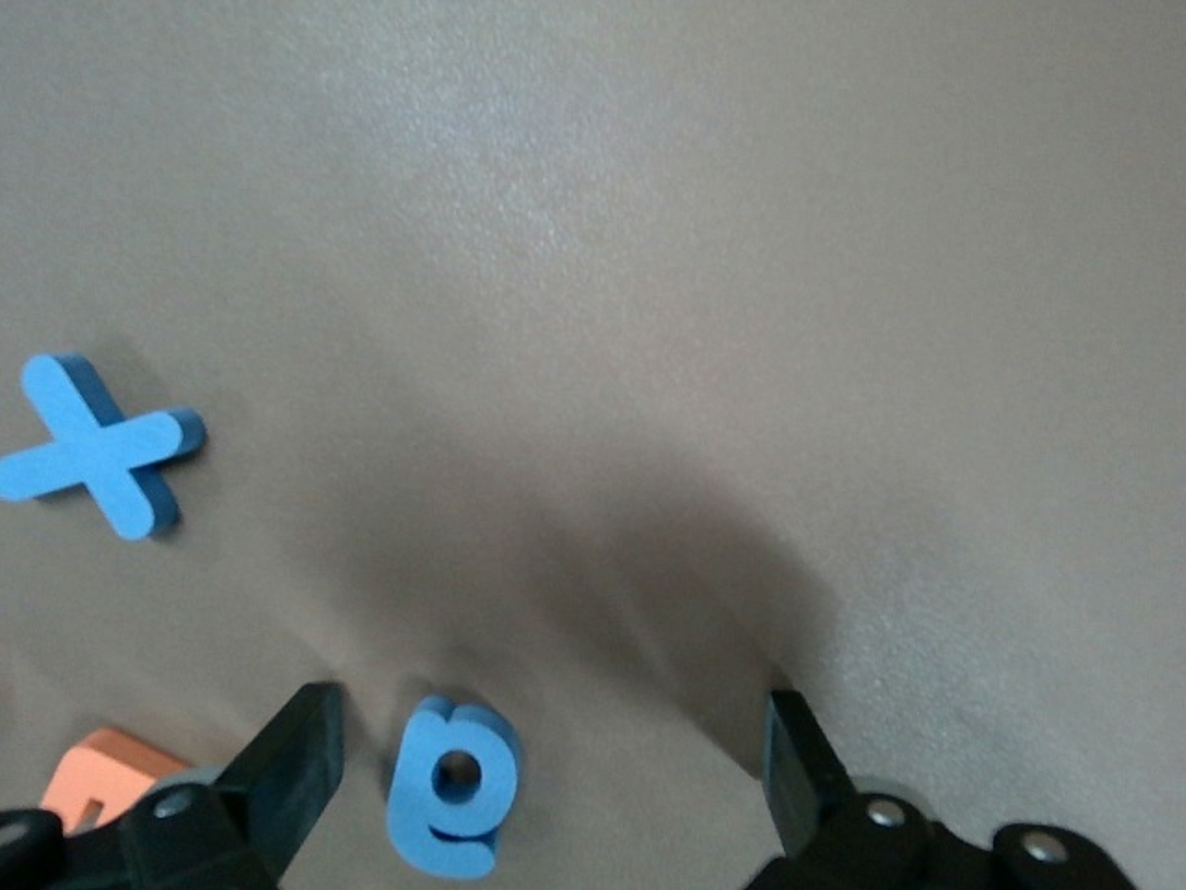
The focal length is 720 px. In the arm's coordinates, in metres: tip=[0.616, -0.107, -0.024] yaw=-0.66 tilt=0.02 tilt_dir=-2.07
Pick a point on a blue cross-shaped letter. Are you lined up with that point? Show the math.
Blue cross-shaped letter: pixel (104, 453)
Where the gripper would land: (553, 724)
Gap right in the image ≈ -0.081 m
Gap up in the image ≈ 0.066 m
Image right, in the arm's axes = (cos(yaw), sin(yaw)) = (cos(-0.66), sin(-0.66)) = (0.790, -0.613)
Image up, in the arm's axes = (-sin(yaw), cos(yaw)) = (0.613, 0.790)
Move = gap right × image right + gap up × image up = -0.081 × (0.790, -0.613) + 0.066 × (0.613, 0.790) = (-0.024, 0.102) m
Goal = tip + move = (0.616, -0.107) + (-0.024, 0.102) = (0.592, -0.005) m
Length of the move = √((-0.024)² + 0.102²) = 0.105 m
Lined up (within 0.02 m)? 0.105 ≥ 0.02, so no
